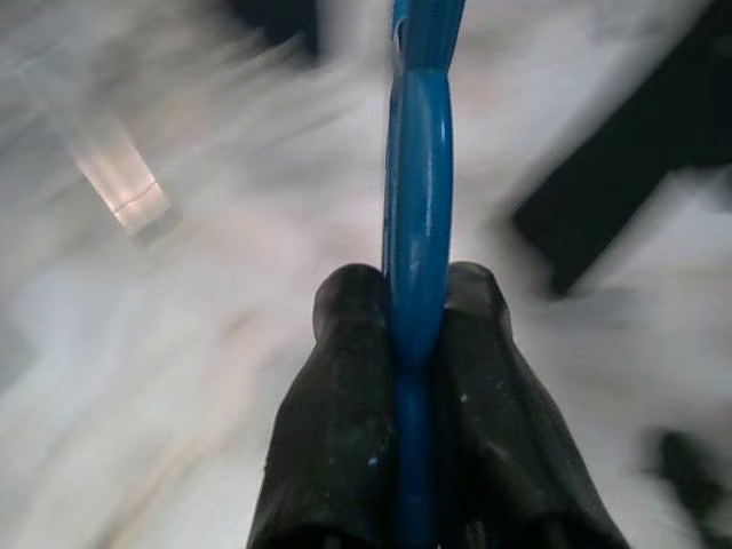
Seen from the camera, the spot at 39,402 lies at a depth of 0.79 m.
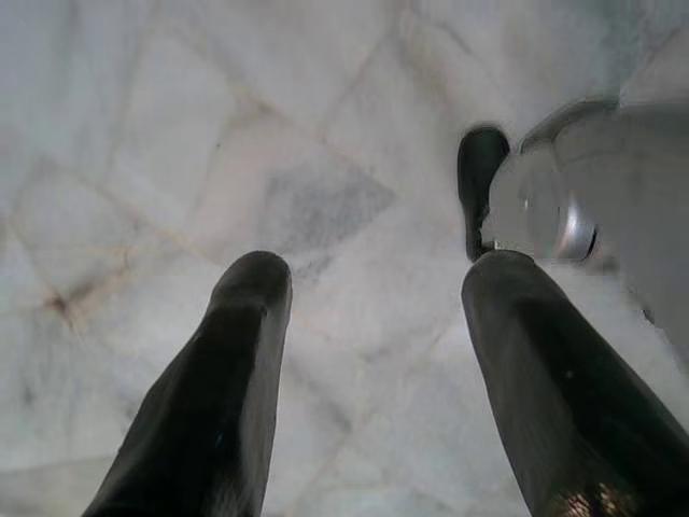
Seen from the camera, the spot at 188,247 lies at a depth of 0.64 m.
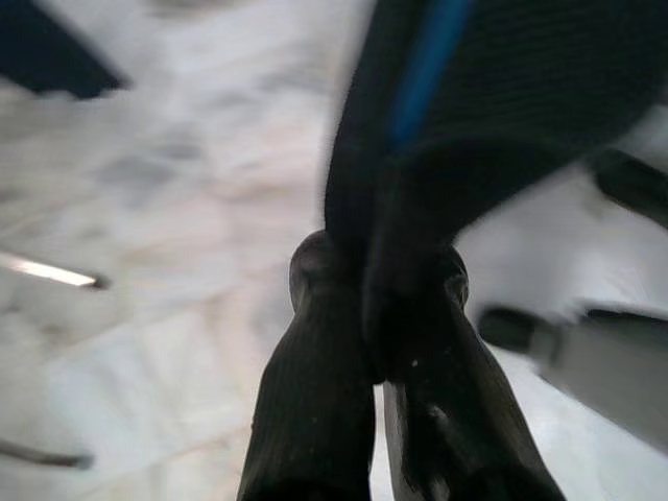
Seen from the camera, the spot at 486,72 lies at a depth of 0.08 m.
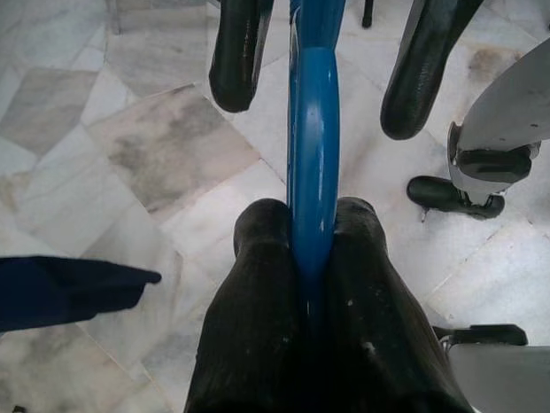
Seen from the camera, the spot at 34,354 lies at a depth of 0.90 m.
